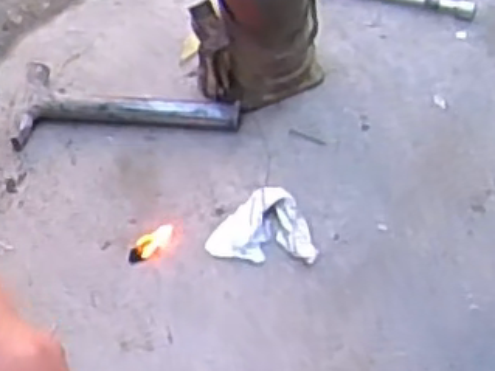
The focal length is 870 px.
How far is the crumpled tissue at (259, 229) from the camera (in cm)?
99.1
